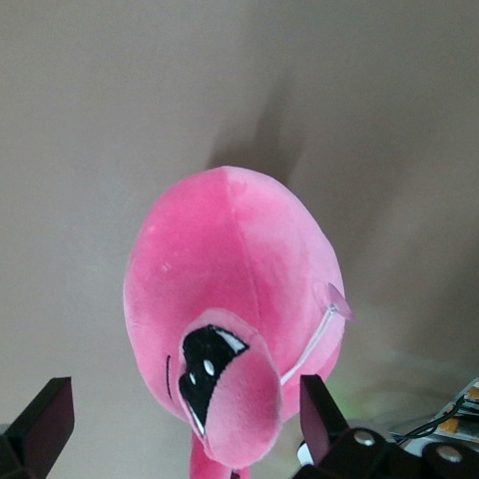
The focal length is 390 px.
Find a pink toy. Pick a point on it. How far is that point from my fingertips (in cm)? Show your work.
Where the fingertips would meet: at (186, 381), depth: about 16.4 cm
Pink toy: at (237, 309), depth: about 18.9 cm
Forward = object depth - fingertip depth = 18.9 - 16.4 = 2.5 cm
Right of the fingertips: about 2.3 cm
Down from the fingertips: about -2.6 cm
Distance = sqrt(forward^2 + right^2 + down^2) = sqrt(2.5^2 + 2.3^2 + (-2.6)^2) = 4.3 cm
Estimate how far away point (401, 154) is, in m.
0.563
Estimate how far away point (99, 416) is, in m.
0.908
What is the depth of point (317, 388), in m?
0.133
